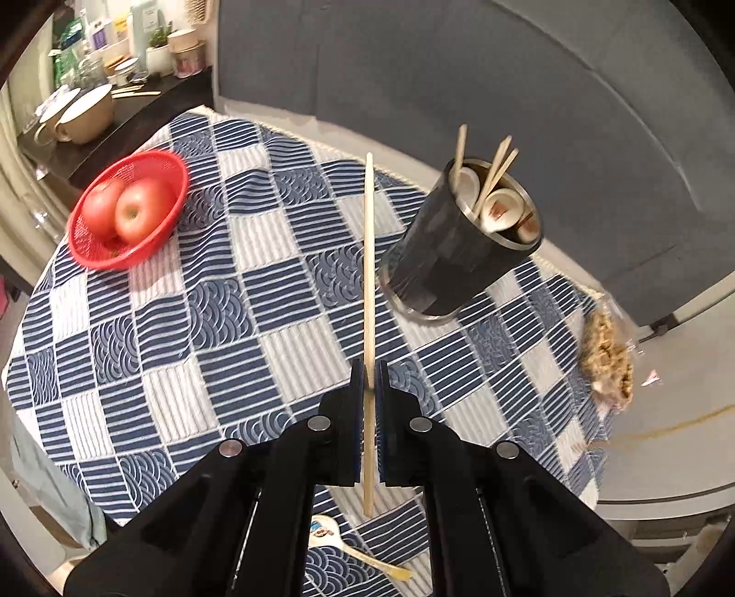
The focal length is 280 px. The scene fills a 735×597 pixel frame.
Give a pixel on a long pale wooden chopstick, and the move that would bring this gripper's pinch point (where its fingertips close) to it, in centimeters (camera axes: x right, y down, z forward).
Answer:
(369, 276), offset (0.2, -4.5, 0.1)

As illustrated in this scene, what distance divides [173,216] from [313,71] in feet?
1.04

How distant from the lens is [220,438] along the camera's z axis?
221mm

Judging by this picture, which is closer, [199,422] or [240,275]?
[199,422]

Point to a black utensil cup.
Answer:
(453, 257)

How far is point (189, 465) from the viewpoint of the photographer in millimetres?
199

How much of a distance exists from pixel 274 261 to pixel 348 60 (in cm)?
32.3

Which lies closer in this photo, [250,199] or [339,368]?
[339,368]

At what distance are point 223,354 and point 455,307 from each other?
252mm

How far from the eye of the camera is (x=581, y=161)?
0.978 feet

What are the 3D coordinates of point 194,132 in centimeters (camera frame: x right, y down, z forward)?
(-28.5, -27.5, 34.5)

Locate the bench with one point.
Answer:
(230, 322)

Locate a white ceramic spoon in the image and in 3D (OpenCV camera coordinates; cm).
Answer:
[331,535], at (-3.4, 23.4, 20.6)

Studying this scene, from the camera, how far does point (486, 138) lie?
35.1 centimetres

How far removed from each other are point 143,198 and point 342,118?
34.2 cm

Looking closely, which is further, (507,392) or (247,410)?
(507,392)

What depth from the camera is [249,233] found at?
312 millimetres

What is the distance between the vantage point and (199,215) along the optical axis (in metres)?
0.30

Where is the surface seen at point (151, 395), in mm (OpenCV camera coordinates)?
(-217, 97, 213)

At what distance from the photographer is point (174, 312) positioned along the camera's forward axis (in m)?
0.25

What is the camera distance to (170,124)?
0.33 m

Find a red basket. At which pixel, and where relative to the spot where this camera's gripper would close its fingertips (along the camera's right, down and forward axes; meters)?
[170,166], offset (-0.240, -0.198, 0.128)
